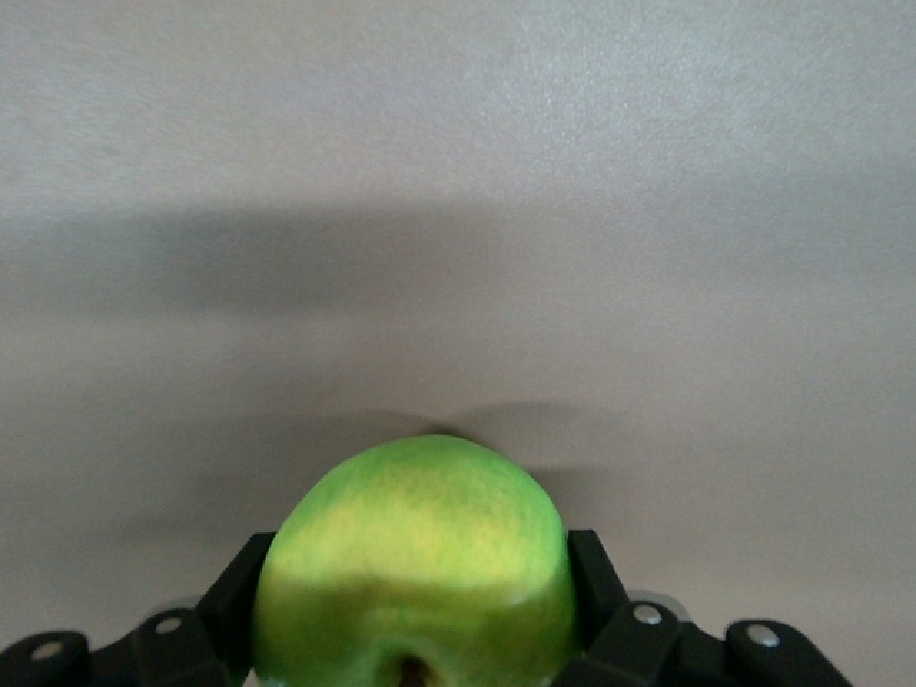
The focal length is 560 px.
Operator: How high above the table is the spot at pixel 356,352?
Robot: 0.0 centimetres.
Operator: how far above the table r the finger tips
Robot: 2.2 centimetres.
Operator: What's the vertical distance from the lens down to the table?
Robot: 16.1 centimetres.
